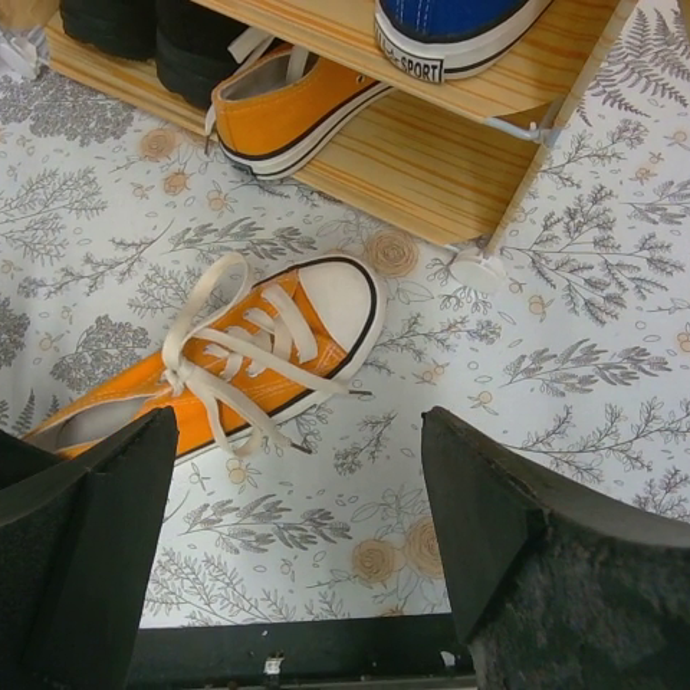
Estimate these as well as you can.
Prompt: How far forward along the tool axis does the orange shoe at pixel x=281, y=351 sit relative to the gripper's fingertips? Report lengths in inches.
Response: roughly 5.5 inches

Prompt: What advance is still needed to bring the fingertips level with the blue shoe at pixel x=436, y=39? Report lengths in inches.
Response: roughly 6.9 inches

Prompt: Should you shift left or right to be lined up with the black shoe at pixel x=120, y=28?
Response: left

